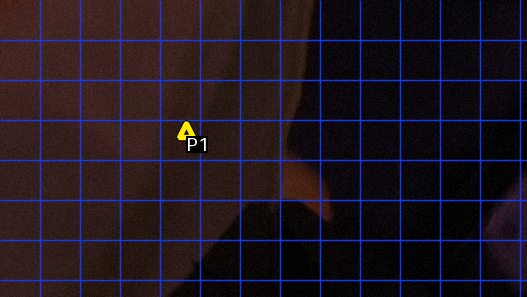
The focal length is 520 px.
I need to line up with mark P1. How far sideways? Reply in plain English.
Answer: The lateral move that lines the hand up with mark P1 is 2.2 cm to the left.
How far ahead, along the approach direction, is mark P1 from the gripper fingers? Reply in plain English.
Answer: In the gripper's forward direction, the gap from the tips to mark P1 measures 6.2 cm.
